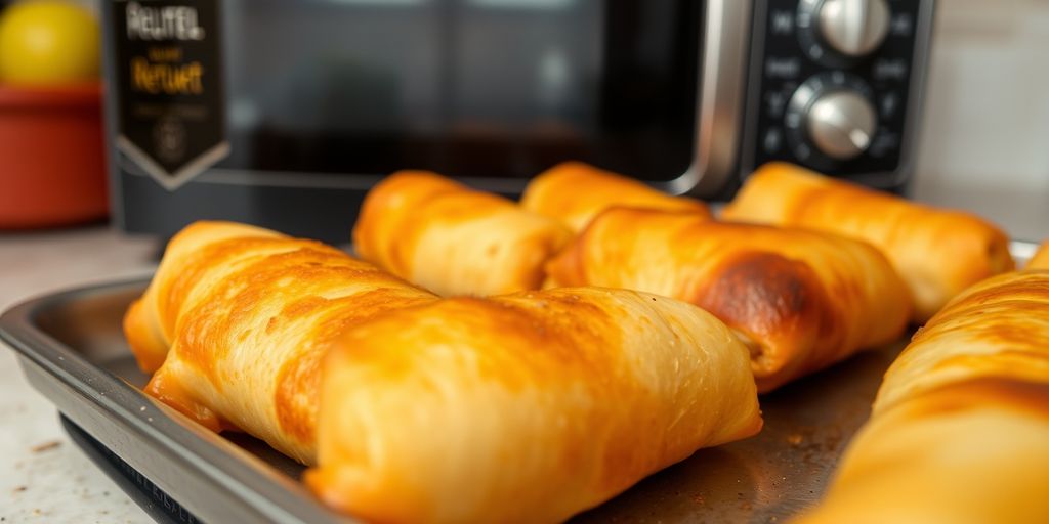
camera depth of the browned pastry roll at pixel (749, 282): 48.8 centimetres
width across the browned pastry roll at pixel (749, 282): 5.8 centimetres
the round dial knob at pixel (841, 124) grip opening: 3.5 centimetres
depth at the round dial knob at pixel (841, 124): 67.6 centimetres
